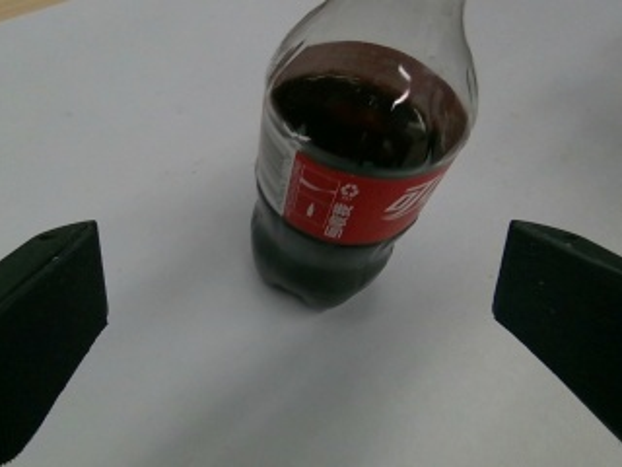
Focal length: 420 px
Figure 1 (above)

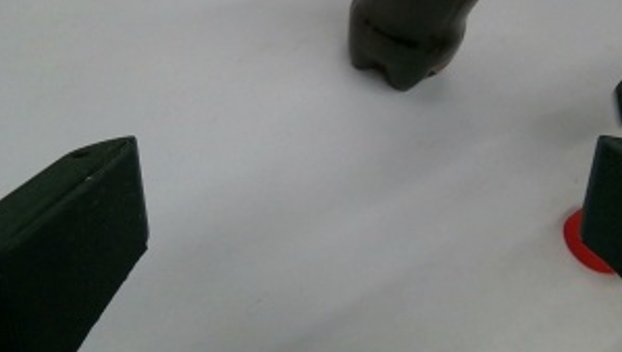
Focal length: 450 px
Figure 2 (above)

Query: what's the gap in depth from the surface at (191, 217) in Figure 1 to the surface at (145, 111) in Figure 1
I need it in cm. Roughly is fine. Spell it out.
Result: Three centimetres
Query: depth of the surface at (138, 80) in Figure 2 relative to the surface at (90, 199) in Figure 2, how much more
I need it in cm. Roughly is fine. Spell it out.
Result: Fifteen centimetres
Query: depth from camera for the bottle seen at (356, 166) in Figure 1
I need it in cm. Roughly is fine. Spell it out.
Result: Twelve centimetres
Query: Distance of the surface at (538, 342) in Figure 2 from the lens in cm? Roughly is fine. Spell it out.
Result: Eighteen centimetres
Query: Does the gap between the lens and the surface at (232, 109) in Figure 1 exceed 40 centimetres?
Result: No
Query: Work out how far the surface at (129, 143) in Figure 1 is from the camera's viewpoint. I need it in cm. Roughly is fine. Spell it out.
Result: Twenty-three centimetres
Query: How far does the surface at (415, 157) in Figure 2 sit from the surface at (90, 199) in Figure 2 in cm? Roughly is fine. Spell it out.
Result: Seventeen centimetres
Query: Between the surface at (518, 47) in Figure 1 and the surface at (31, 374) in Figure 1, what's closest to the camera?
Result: The surface at (31, 374) in Figure 1
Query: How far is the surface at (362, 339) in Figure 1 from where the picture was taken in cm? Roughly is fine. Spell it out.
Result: Nineteen centimetres
